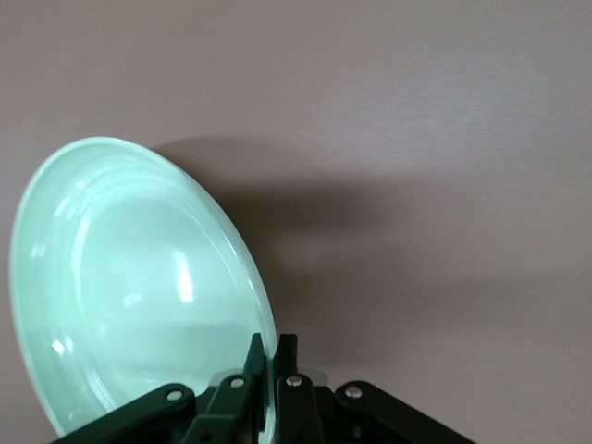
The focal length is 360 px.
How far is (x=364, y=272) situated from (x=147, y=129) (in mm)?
150

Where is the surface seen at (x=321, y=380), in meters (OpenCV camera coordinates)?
(0.014, 0.093, 0.210)

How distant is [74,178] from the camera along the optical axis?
19.6 centimetres

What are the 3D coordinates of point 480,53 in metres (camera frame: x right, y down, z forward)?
(0.089, -0.083, 0.173)

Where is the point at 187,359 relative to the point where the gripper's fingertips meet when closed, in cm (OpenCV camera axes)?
(-5.4, 2.0, 4.6)

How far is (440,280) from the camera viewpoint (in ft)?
0.634

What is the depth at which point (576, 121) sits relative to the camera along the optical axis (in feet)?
0.559

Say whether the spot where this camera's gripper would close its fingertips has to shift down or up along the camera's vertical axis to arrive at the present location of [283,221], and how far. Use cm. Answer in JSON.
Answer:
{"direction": "up", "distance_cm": 6.1}

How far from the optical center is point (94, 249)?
0.217 m

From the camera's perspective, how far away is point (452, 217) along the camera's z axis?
18.7 cm

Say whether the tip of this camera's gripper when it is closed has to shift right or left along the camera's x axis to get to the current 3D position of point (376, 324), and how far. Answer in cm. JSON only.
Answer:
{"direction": "right", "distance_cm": 5.5}

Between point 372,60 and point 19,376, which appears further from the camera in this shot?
point 19,376

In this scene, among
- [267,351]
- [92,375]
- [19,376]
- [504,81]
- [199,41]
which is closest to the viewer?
[267,351]

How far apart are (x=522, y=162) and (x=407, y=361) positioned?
12.3 centimetres

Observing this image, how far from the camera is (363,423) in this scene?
3.93 inches

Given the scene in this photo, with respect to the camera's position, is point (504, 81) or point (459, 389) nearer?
point (504, 81)

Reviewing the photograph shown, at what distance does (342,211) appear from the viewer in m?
0.196

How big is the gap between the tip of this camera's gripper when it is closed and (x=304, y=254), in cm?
5.9

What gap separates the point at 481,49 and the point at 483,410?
19.3 cm

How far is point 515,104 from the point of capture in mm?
174

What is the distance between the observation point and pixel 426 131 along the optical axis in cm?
18.3

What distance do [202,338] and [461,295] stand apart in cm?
14.7

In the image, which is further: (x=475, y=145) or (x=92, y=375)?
(x=92, y=375)

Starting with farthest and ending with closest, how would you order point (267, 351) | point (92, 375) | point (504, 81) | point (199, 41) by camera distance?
point (92, 375), point (199, 41), point (504, 81), point (267, 351)

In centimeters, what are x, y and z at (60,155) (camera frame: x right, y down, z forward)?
(-12.0, -3.4, 18.0)

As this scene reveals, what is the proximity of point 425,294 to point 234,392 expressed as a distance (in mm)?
124

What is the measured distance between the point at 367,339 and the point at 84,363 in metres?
0.178
